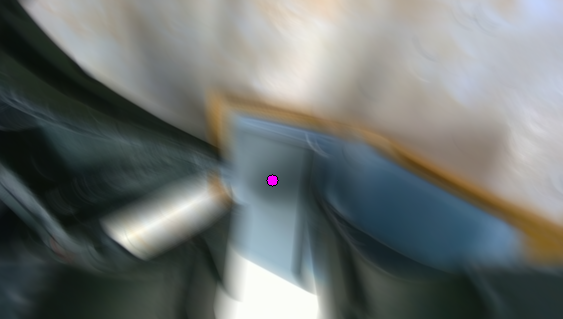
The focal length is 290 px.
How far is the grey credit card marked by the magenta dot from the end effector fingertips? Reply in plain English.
Around 1.3 cm, I'd say.
